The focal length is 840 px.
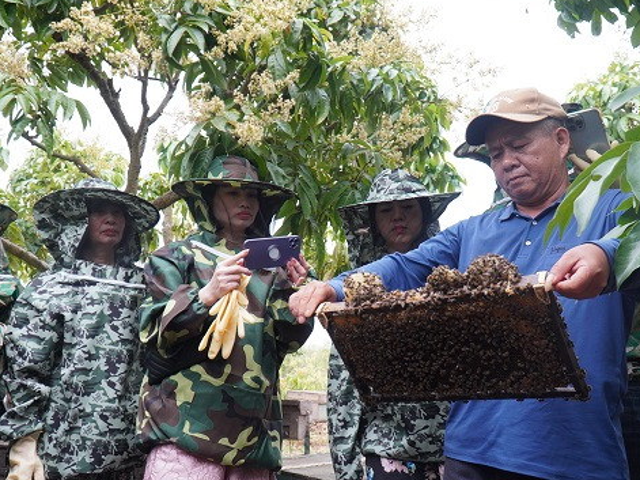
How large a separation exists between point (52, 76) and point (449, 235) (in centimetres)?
356

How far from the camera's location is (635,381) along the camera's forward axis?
4.47 metres

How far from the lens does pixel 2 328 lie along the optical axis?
4756 millimetres

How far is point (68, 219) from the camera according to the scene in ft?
17.8

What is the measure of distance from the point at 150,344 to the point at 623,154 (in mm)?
2762

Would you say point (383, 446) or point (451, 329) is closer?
point (451, 329)

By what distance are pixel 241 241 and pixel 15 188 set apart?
663 centimetres

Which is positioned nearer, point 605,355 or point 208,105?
point 605,355

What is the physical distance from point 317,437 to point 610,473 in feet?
40.6

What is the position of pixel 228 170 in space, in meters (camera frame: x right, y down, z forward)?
(-0.52, -0.40, 4.76)

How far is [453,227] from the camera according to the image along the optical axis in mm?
3524

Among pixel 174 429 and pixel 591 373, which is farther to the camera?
pixel 174 429

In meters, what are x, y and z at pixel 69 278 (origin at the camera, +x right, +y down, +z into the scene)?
(-1.51, 0.23, 5.02)

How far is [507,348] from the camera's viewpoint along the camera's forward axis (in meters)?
2.79

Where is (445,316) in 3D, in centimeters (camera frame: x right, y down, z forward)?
(41, 25, 278)

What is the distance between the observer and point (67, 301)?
192 inches

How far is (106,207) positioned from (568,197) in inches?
143

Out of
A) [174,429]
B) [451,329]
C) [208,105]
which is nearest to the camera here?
[451,329]

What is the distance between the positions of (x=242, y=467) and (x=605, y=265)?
2.26 meters

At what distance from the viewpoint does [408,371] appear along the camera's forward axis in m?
3.03

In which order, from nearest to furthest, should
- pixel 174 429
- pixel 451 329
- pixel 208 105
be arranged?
pixel 451 329
pixel 174 429
pixel 208 105

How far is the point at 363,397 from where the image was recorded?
3.22 meters

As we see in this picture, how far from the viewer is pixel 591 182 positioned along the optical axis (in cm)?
219
